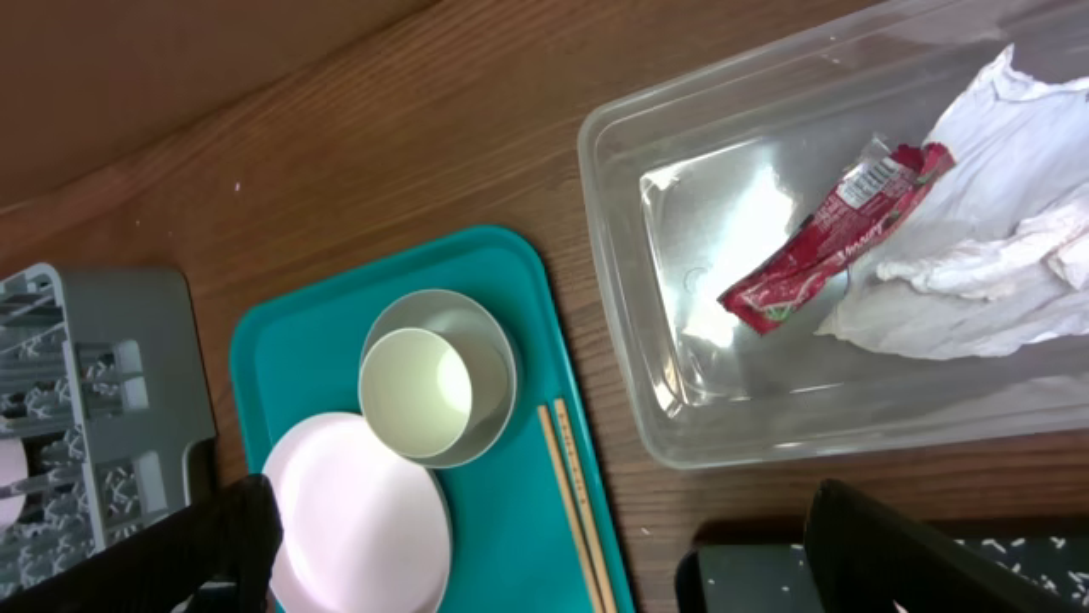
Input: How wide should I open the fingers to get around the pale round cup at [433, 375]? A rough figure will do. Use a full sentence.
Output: The real-world width of the pale round cup at [433, 375] is close to 85mm.
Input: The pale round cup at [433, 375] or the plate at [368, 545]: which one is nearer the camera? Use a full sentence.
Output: Comparing the pale round cup at [433, 375] and the plate at [368, 545], the smaller distance from the camera belongs to the pale round cup.
